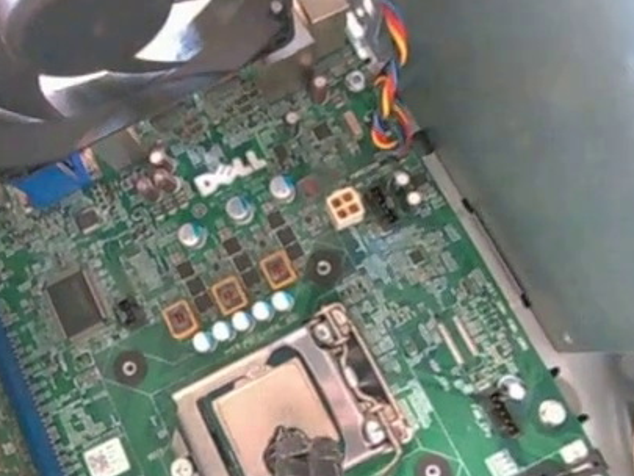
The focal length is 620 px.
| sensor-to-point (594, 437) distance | 22 centimetres |
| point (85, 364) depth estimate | 21 centimetres |
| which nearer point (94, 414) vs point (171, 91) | point (171, 91) |
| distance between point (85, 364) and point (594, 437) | 18 centimetres |
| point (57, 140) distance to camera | 17 centimetres |
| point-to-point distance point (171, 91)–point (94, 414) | 11 centimetres |
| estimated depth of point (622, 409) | 22 centimetres |
